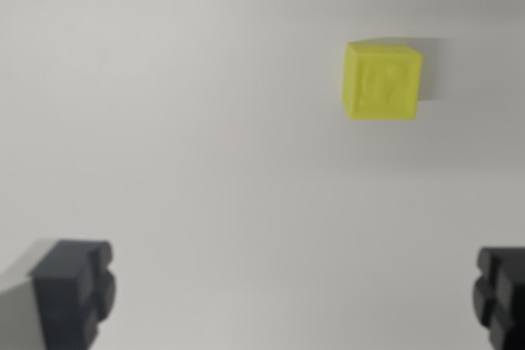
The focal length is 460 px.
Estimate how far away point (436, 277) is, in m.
0.482
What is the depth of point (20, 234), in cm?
45.6
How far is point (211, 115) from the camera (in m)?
0.427
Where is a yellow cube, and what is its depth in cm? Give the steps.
Location: (381, 72)
Endpoints: (343, 79), (419, 84)
Size in pixels = sqrt((419 - 343)^2 + (84 - 79)^2) = 76 px
Physical size: about 6.3 cm
Depth = focal length * physical size / size in pixels = 460 * 6.3 / 76 = 38.1 cm
